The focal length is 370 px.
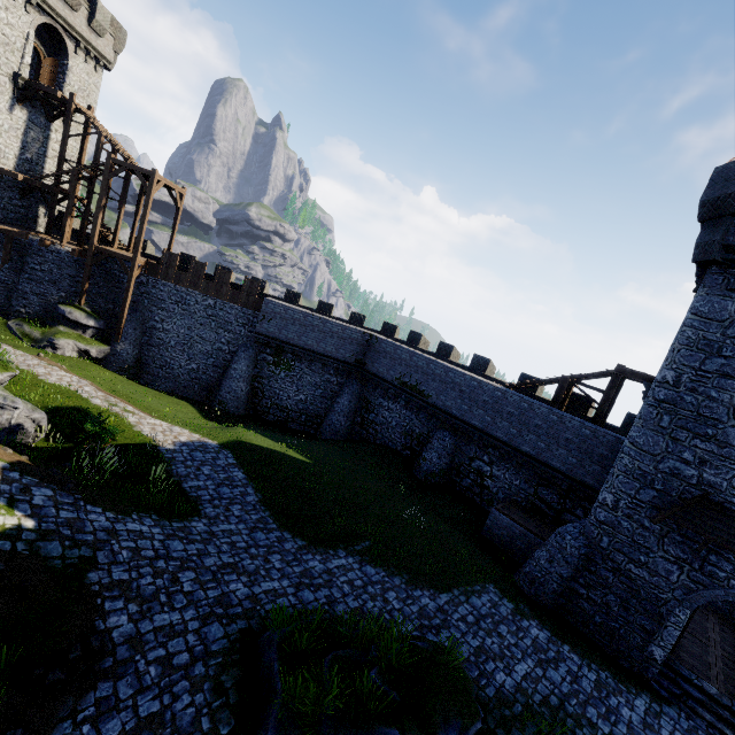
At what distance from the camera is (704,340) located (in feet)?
40.7

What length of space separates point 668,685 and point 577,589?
3418 millimetres

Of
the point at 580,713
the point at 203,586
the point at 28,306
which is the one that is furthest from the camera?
the point at 28,306

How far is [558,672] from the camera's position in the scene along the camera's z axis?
11.2 metres

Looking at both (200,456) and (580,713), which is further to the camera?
(200,456)

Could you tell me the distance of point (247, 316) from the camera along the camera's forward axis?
1064 inches

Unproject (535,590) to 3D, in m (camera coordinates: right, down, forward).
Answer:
(6.53, 8.68, 14.27)

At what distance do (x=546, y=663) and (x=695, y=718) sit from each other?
4.98 metres

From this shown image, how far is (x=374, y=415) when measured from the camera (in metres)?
26.4

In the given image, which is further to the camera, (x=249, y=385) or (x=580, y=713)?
(x=249, y=385)

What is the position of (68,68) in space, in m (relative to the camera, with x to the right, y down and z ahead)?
(-21.70, -21.70, 26.66)

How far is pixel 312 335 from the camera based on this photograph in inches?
1055

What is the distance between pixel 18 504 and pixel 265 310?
64.1 ft

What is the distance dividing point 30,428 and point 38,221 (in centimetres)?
2560

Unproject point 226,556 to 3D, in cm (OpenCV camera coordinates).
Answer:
(-414, 555, 1080)

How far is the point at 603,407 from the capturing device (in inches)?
693

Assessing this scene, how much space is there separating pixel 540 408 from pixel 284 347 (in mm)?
17744

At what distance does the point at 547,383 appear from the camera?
20.8 metres

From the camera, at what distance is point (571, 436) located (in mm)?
17516

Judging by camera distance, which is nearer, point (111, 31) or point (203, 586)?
point (203, 586)

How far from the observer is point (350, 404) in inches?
1064

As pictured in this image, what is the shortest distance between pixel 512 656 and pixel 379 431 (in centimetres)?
1580

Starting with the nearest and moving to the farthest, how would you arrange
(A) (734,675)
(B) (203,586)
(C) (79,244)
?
1. (B) (203,586)
2. (A) (734,675)
3. (C) (79,244)
